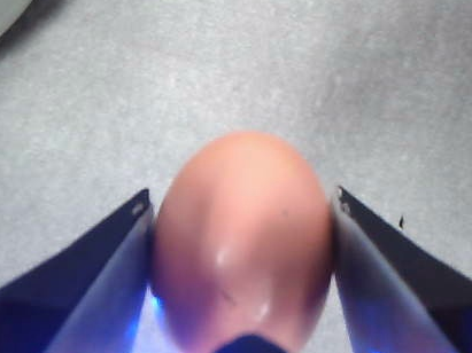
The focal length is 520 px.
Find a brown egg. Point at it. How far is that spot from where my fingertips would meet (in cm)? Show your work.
Where the fingertips would meet: at (241, 202), depth ~ 13.4 cm
Brown egg: at (241, 265), depth ~ 10.6 cm
Ahead = object depth - fingertip depth = 10.6 - 13.4 = -2.8 cm
Right of the fingertips ~ 0.0 cm
Down from the fingertips ~ 0.8 cm
Distance = sqrt(ahead**2 + right**2 + down**2) = sqrt((-2.8)**2 + 0.0**2 + 0.8**2) = 2.9 cm
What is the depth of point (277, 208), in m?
0.115
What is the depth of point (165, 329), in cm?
11.6
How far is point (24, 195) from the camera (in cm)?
27.7
